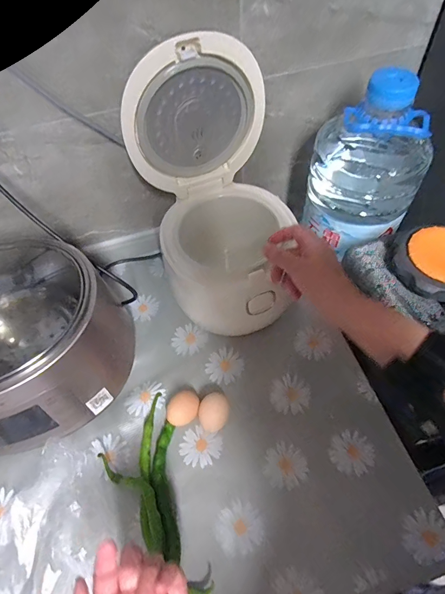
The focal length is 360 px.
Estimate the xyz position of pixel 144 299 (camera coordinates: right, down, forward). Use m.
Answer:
(-0.140, 0.004, 0.645)

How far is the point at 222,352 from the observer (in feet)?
1.886

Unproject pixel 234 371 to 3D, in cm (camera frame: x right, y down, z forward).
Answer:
(1.9, 11.6, 55.9)

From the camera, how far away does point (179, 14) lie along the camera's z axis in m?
0.409

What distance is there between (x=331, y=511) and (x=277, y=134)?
1.832 ft

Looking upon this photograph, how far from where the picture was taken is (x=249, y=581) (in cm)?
41.5

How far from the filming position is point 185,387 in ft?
1.824

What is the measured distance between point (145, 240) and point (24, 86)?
11.55 inches

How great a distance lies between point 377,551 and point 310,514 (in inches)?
3.20

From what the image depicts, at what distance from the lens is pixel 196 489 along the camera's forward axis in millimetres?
474

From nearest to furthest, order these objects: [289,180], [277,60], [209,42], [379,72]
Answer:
[209,42] < [379,72] < [277,60] < [289,180]

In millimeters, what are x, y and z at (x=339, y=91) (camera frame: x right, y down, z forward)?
(184, -322, 563)

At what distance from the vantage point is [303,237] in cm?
41.9

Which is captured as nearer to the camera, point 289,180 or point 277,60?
point 277,60

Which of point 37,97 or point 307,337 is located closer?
point 37,97

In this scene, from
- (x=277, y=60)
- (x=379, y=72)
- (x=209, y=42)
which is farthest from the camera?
(x=277, y=60)

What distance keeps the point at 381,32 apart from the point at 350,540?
2.197 ft

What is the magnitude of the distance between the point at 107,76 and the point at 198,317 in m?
0.341

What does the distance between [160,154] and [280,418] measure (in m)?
0.409

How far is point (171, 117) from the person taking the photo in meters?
0.461

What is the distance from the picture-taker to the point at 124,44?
42.2cm

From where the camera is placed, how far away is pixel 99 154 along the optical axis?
0.519 metres

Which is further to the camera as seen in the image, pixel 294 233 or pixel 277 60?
pixel 277 60
